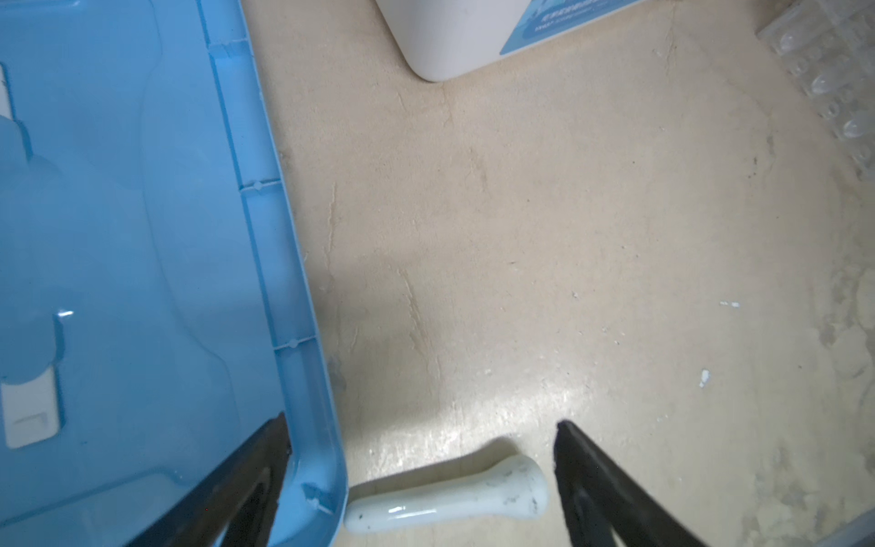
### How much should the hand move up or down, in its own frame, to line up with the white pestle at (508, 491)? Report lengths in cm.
6.6 cm down

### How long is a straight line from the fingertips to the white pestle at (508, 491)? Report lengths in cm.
approximately 8.2 cm

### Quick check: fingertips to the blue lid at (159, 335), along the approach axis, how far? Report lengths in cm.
approximately 5.4 cm

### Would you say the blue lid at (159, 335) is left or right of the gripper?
left

